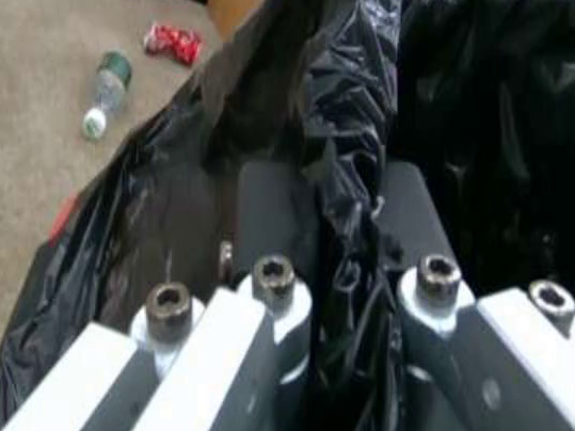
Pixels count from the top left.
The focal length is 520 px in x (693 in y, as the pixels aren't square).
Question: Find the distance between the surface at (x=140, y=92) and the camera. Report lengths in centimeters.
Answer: about 101.1 centimeters

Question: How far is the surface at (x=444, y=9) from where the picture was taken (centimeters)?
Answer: about 16.3 centimeters

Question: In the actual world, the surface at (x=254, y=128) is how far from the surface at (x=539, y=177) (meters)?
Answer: about 0.127 meters

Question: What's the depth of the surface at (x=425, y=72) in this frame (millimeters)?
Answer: about 177 millimeters

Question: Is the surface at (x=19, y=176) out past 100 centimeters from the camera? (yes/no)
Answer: no

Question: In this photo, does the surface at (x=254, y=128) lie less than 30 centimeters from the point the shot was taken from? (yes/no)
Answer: yes

